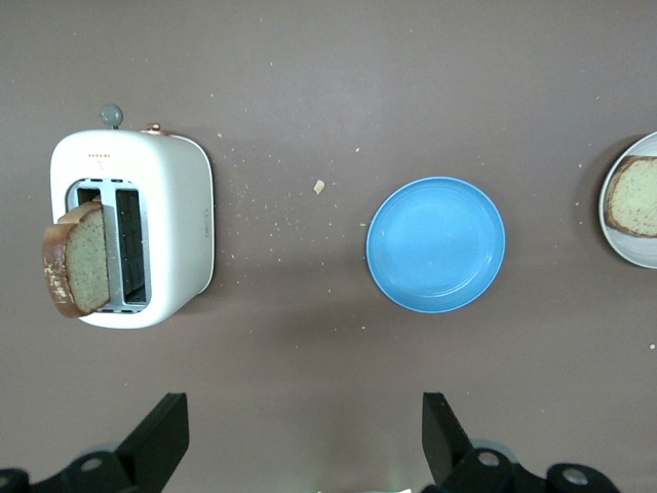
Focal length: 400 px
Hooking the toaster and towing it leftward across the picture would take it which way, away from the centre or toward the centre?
away from the centre

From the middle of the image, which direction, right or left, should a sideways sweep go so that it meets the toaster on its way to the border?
left

